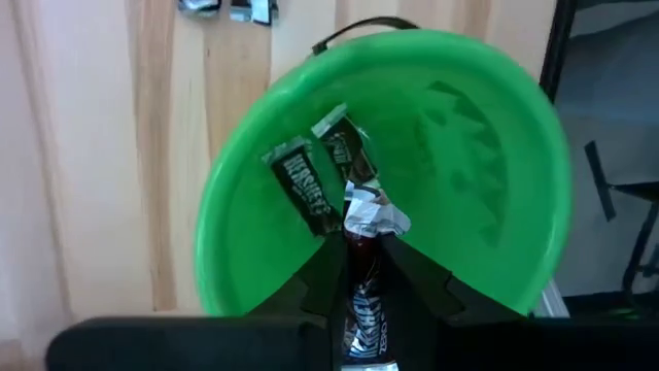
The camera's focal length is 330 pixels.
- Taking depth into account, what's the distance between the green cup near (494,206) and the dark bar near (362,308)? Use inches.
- 4.8 inches
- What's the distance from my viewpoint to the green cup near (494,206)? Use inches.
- 7.3 inches
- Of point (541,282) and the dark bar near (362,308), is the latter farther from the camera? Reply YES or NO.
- NO
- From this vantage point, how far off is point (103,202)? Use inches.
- 8.9 inches
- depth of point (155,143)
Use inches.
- 8.8 inches
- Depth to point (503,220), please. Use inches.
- 7.1 inches
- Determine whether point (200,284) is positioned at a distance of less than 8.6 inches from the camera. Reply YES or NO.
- YES
